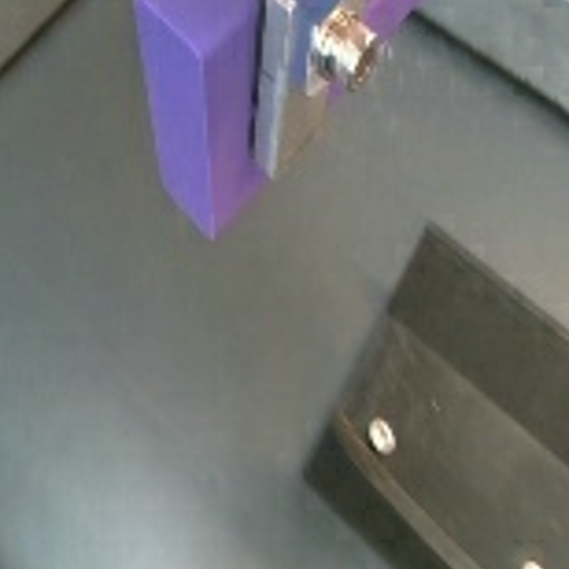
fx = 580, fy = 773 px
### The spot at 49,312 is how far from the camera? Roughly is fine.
29 centimeters

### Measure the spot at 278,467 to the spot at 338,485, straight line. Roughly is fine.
4 centimeters

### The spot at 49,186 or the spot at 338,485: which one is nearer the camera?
The spot at 338,485

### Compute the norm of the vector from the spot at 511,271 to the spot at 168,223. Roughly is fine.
19 centimeters

